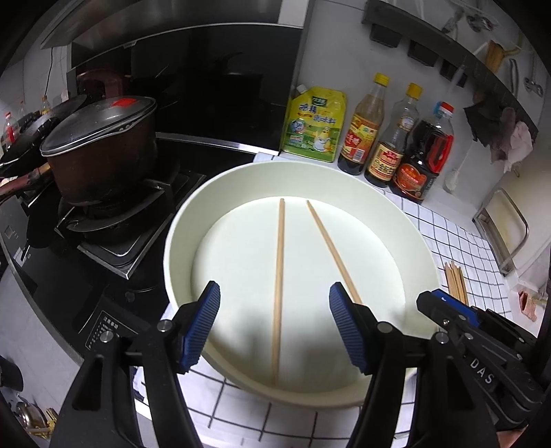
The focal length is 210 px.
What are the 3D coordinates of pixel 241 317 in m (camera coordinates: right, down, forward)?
(-0.031, 0.082, 0.188)

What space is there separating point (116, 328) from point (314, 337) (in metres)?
0.219

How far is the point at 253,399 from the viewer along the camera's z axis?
0.490 feet

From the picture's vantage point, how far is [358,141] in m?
0.398

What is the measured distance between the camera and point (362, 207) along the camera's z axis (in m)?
0.297

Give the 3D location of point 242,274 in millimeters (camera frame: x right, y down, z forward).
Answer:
(-34, 45, 220)

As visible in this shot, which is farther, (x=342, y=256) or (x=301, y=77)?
(x=301, y=77)

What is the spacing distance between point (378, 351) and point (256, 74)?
461mm

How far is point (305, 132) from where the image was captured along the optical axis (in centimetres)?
44.9

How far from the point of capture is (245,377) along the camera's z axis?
0.139 metres

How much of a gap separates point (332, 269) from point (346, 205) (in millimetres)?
115

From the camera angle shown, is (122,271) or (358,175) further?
(358,175)

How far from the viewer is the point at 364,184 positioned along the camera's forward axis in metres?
0.279

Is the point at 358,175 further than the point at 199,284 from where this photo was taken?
Yes

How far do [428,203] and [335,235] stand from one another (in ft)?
1.286

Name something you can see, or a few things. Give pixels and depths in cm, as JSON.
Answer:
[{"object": "pot", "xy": [103, 162], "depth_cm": 17.8}]

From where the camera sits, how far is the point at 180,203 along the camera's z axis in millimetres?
304

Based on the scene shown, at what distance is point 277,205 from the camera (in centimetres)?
30.1
